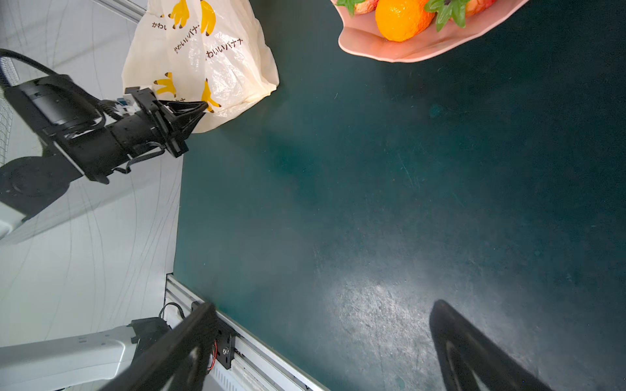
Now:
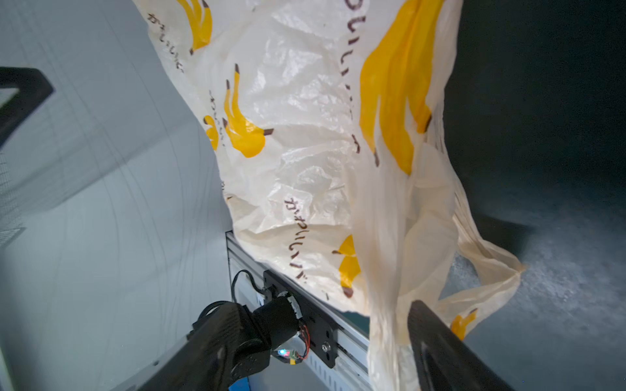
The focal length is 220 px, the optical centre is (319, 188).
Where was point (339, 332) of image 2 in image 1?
[237, 339]
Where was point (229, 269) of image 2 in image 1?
[162, 305]
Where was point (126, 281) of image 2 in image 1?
[60, 306]
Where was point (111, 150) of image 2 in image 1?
[84, 194]
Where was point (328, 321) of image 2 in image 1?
[230, 330]
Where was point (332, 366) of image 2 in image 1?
[228, 367]
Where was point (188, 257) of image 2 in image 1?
[125, 289]
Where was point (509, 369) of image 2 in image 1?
[299, 327]
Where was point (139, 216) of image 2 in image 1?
[91, 248]
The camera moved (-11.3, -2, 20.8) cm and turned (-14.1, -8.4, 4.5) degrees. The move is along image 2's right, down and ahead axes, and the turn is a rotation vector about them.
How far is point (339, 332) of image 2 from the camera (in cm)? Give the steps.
In image 1: (237, 339)
Lens distortion: small, but non-square pixels can throw off triangulation
Depth by eye ≈ 31.4 cm
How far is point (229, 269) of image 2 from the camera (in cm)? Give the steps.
In image 1: (162, 305)
Lens distortion: small, but non-square pixels can throw off triangulation
Depth by eye ≈ 62.1 cm
